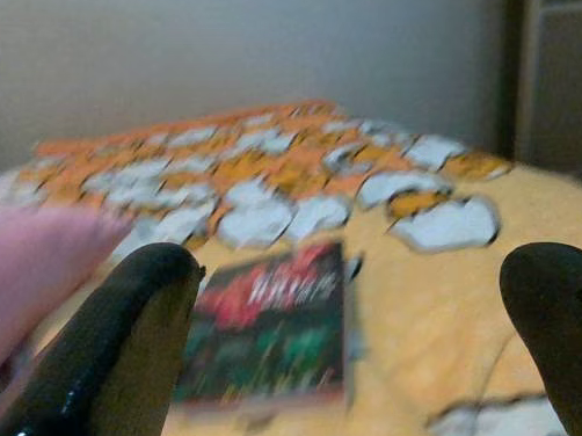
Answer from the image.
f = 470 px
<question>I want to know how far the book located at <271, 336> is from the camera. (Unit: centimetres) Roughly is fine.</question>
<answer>The depth is 36 cm.</answer>
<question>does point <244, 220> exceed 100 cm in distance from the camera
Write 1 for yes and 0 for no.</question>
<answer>0</answer>
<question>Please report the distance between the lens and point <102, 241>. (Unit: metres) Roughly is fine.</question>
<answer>The depth is 0.42 m.</answer>
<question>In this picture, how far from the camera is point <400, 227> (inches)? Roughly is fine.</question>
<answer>About 21 in.</answer>
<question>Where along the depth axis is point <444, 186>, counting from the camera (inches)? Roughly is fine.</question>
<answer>It's about 25 in away.</answer>
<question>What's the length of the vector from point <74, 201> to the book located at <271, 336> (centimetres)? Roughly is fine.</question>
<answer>It comes to 62 cm.</answer>
